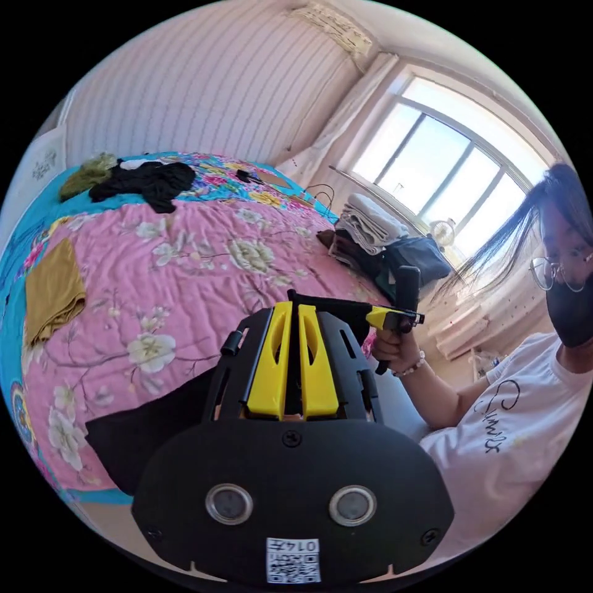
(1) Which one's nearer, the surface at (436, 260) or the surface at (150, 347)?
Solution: surface at (150, 347)
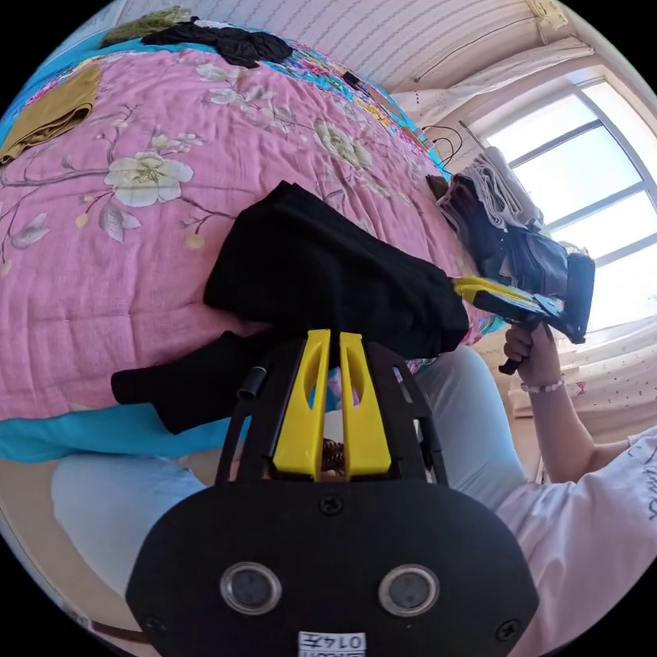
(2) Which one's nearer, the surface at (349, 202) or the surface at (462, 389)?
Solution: surface at (349, 202)
